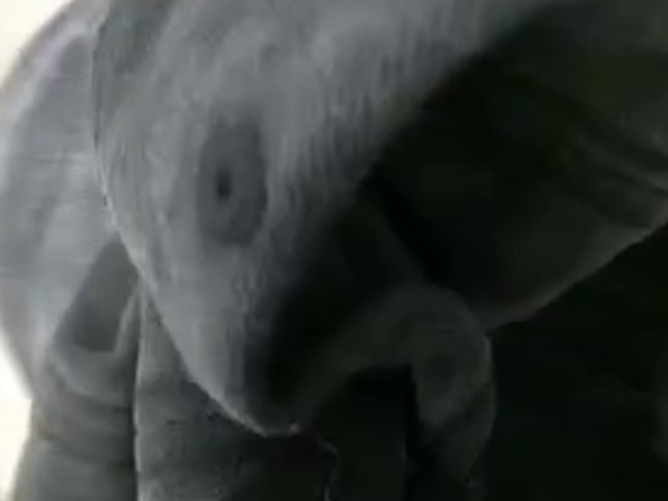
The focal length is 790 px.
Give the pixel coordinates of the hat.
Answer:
[536, 144]

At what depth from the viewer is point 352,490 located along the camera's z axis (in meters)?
0.065

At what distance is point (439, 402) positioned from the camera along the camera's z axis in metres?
0.091

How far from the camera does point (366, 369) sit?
91 millimetres

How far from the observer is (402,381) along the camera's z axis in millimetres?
88

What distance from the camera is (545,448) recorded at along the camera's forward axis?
0.071m

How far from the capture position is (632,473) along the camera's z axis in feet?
0.221
